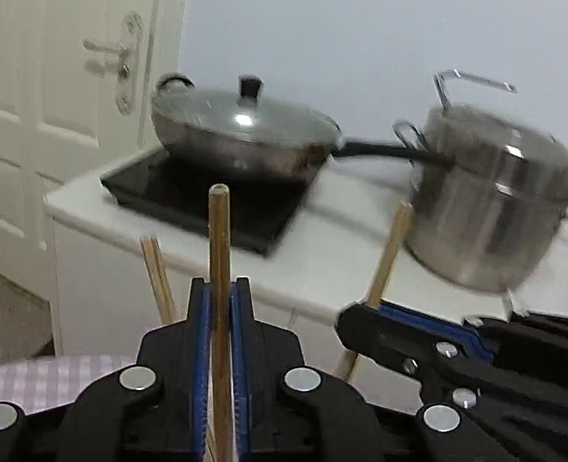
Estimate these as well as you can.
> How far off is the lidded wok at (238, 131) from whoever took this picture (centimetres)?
61.2 centimetres
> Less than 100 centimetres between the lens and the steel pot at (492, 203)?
Yep
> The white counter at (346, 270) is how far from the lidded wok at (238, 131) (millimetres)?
245 millimetres
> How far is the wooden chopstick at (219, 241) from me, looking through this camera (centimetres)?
13.4 centimetres
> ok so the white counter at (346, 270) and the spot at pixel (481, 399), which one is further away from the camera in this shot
The white counter at (346, 270)
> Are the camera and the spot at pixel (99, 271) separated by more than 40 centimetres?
Yep
